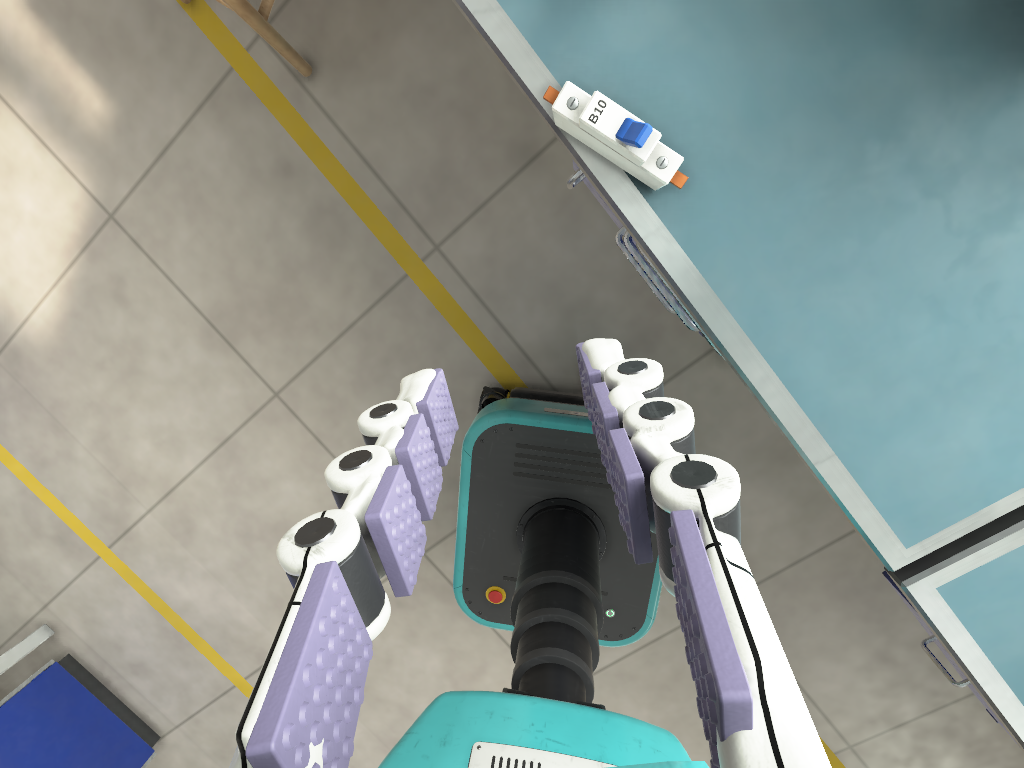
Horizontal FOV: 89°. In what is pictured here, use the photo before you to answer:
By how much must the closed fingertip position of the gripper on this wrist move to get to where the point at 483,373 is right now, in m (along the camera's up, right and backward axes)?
(0.035, -0.073, -1.164)

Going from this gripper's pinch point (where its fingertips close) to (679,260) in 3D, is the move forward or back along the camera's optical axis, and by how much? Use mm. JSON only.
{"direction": "forward", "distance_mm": 220}

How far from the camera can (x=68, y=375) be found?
1466 millimetres

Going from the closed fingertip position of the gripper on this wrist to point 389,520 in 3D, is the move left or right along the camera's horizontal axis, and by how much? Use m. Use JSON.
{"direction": "left", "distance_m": 0.025}

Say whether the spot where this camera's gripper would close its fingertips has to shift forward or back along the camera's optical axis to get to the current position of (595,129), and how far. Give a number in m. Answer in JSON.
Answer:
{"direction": "forward", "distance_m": 0.145}

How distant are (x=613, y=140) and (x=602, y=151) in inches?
1.90

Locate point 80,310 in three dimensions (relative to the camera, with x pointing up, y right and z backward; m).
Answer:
(0.199, -1.167, -1.405)

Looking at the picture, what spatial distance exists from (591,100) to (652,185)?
3.10 inches

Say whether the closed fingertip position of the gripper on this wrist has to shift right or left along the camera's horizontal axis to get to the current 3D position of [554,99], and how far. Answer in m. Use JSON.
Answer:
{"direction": "right", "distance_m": 0.026}

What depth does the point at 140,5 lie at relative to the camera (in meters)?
1.174

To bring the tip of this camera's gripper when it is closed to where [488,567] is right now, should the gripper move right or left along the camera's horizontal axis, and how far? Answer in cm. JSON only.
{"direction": "left", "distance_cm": 5.4}

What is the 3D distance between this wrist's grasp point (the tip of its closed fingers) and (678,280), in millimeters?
267

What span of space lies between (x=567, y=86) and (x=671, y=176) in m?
0.082

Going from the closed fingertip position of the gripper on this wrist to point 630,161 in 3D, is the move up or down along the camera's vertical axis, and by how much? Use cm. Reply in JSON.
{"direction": "up", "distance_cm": 14.4}

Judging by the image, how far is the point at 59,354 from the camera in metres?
1.451

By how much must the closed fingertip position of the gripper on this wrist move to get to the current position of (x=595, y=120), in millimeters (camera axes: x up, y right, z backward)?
(157, 46, -143)

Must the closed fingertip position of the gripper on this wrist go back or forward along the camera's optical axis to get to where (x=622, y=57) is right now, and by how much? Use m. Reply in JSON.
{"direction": "forward", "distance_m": 0.190}

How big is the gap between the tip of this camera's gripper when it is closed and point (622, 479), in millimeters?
57

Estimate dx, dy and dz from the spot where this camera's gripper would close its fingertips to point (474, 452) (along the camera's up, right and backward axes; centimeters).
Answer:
(-13.8, -8.1, -96.5)

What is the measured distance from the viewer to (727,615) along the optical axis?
0.066m
